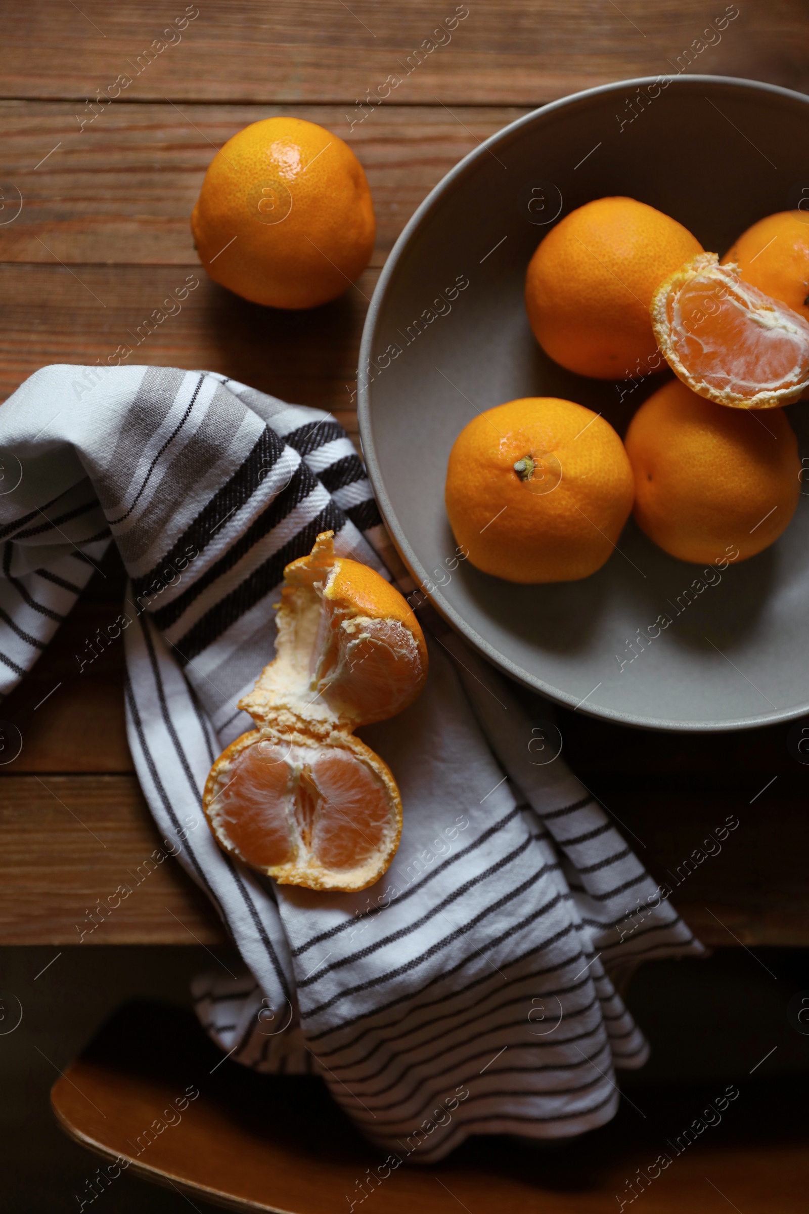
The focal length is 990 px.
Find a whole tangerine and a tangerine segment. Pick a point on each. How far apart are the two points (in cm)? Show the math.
Whole tangerine: at (285, 215), depth ≈ 31.2 cm
Tangerine segment: at (305, 809), depth ≈ 33.1 cm
Offset across the image ≈ 19.2 cm
Depth offset = 33.1 − 31.2 = 1.9 cm
Distance = √(offset across the image² + depth offset²) = √(19.2² + 1.9²) = 19.3 cm
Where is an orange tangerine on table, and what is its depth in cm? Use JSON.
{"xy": [312, 726], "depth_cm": 32.4}
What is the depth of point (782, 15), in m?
0.360
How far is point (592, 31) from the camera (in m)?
0.360
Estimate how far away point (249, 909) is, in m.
0.342
